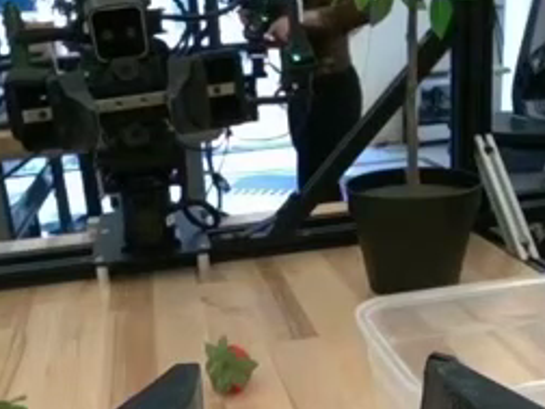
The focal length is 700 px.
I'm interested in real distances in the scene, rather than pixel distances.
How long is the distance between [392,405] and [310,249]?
41.4 centimetres

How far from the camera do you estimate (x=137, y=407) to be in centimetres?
8.4

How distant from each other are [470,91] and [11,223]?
1652mm

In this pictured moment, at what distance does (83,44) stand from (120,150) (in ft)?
0.442

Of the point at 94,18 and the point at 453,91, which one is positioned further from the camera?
the point at 453,91

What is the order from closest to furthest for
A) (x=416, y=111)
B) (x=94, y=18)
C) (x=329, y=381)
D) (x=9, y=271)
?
(x=329, y=381), (x=94, y=18), (x=416, y=111), (x=9, y=271)

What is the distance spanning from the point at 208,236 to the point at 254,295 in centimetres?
13.6

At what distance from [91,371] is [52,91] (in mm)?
221

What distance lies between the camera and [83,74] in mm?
551

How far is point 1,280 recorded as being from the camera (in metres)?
0.728

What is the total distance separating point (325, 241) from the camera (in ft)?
2.573

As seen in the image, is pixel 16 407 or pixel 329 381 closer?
pixel 16 407

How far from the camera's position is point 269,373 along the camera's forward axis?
0.507 m

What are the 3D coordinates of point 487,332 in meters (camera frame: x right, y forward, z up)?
(0.129, 0.420, -0.077)

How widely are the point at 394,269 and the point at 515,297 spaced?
0.203 metres

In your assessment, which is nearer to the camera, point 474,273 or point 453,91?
point 474,273

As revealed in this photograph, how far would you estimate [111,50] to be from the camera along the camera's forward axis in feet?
1.922

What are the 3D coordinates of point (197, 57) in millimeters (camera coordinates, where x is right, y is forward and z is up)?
(-60, 569, 116)

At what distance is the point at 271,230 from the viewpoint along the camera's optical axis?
77.5 centimetres

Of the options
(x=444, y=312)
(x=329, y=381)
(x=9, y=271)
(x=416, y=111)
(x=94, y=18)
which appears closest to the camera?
(x=444, y=312)

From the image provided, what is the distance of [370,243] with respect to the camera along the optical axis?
627 mm

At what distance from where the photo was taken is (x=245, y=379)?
1.571 feet

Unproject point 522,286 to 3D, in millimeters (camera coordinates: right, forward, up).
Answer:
(147, 418, -49)
